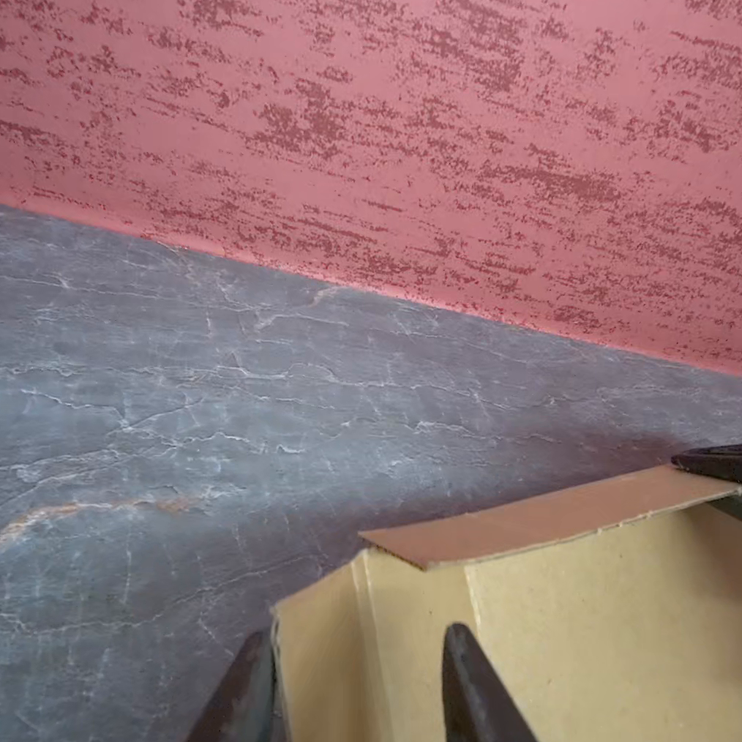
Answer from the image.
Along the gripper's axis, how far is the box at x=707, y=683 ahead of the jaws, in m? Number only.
0.054
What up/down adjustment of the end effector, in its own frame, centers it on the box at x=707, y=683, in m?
down by 0.094
